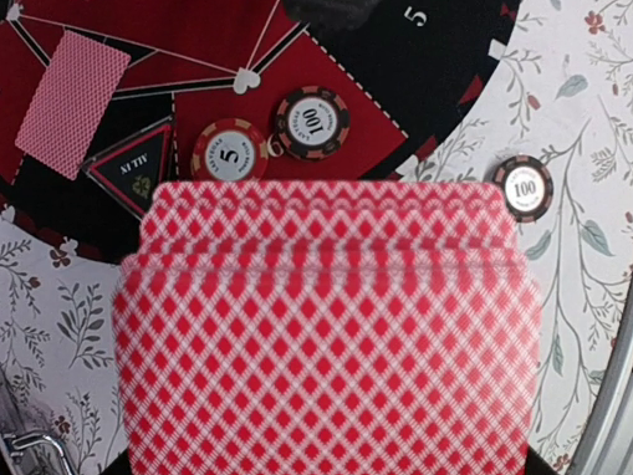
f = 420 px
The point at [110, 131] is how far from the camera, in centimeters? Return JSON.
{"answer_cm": 23.6}
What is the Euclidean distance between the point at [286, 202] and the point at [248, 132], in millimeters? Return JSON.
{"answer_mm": 155}
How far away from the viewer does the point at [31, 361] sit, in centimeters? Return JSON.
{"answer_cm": 25.3}
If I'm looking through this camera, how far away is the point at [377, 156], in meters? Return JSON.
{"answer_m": 0.232}
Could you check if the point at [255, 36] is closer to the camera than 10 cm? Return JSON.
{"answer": false}
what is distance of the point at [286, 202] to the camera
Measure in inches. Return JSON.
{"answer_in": 2.6}
